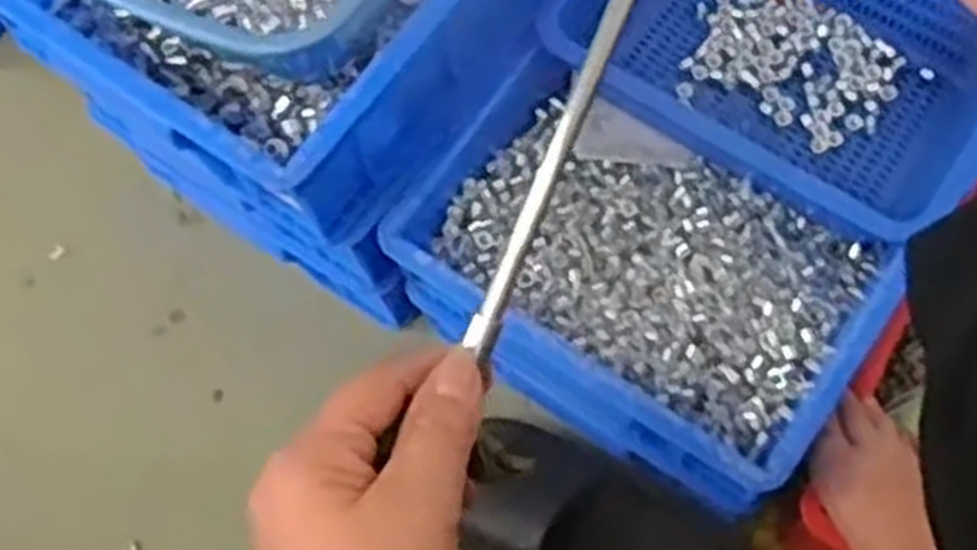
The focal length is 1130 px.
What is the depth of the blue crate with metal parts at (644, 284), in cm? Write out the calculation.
Opposite edges: (437, 171), (840, 397)
Real size ~ 32.2 cm
Size in the image = sqrt((840 - 437)**2 + (397 - 171)**2) = 462 px
Distance = focal length * real size / size in the image = 1130 * 32.2 / 462 = 78.8 cm
